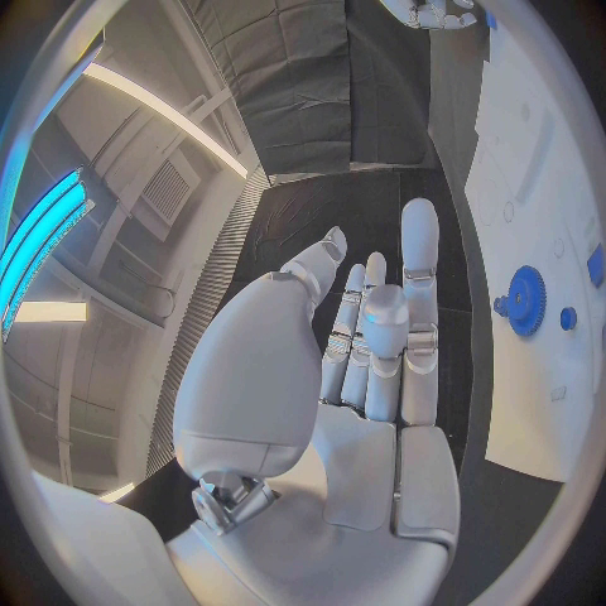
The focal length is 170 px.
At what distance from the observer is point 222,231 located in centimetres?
146.3

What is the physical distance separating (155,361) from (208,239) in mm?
1061

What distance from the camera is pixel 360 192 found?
3.481 ft

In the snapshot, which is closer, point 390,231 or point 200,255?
point 390,231

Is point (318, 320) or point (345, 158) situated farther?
point (345, 158)

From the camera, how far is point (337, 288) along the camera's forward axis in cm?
85.7

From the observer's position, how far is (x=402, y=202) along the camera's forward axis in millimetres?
919

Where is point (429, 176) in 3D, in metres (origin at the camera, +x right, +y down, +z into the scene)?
(0.939, -0.790, 0.956)

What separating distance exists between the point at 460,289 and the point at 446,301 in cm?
11.1

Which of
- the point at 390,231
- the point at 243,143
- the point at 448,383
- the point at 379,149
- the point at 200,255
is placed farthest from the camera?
the point at 243,143

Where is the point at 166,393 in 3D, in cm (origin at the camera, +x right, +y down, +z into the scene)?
(-113.2, 56.6, 103.3)

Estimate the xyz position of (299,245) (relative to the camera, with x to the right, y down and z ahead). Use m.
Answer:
(-0.040, -0.298, 1.029)

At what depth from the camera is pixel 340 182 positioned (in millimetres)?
1156

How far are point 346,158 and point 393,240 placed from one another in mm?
720

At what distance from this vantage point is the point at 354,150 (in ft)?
3.746

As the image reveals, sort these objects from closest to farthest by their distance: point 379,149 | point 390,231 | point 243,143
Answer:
1. point 390,231
2. point 379,149
3. point 243,143

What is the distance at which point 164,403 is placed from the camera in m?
1.004

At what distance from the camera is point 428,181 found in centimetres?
94.1

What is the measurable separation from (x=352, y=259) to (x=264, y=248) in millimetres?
596

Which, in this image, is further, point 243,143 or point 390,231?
point 243,143

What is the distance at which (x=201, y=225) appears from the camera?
1630mm

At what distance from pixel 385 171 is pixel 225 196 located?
1.698 metres

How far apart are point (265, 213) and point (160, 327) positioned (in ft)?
4.119
